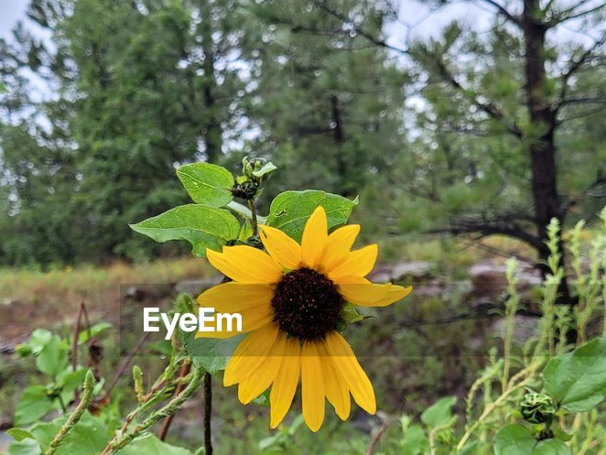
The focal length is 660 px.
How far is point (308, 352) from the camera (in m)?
0.274
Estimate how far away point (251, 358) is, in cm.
26.2
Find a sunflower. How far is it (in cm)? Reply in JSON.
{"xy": [298, 318], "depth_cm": 26.5}
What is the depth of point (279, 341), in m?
0.266
